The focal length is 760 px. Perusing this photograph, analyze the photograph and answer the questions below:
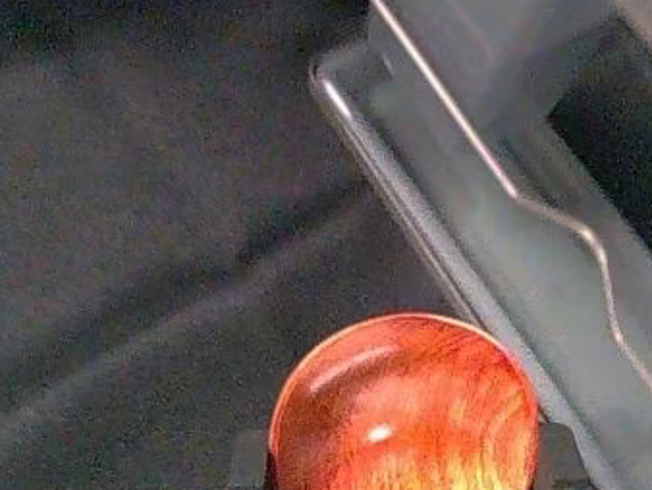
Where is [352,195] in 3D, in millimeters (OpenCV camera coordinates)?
(10, -18, 280)

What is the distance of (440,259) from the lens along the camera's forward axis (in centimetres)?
26.2

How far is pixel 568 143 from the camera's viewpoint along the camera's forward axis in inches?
11.89

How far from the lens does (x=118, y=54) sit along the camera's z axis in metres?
0.289

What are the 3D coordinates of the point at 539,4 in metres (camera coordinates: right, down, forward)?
(0.049, -0.056, 0.170)

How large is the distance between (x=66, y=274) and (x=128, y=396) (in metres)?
0.046

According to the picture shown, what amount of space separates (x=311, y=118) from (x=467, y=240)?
3.00 inches

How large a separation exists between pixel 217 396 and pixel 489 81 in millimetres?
131

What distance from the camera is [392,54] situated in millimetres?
244

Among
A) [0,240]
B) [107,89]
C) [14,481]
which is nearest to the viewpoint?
[14,481]

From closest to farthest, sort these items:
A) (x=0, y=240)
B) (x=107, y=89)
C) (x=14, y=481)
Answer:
(x=14, y=481) → (x=0, y=240) → (x=107, y=89)

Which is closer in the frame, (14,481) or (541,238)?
(14,481)

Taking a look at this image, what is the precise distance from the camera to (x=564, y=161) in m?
0.285

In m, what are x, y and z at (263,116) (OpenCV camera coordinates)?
(-0.024, -0.049, 0.288)

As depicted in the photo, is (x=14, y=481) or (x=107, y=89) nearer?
(x=14, y=481)

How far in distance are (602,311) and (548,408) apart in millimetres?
40

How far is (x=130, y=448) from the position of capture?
0.795 feet

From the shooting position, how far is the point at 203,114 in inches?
11.20

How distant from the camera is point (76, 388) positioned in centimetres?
24.6

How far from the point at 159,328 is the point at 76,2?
136 mm

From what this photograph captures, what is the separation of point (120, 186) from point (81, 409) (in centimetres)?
7.7

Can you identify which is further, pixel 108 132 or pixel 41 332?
pixel 108 132

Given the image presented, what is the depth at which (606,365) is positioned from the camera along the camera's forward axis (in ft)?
0.840
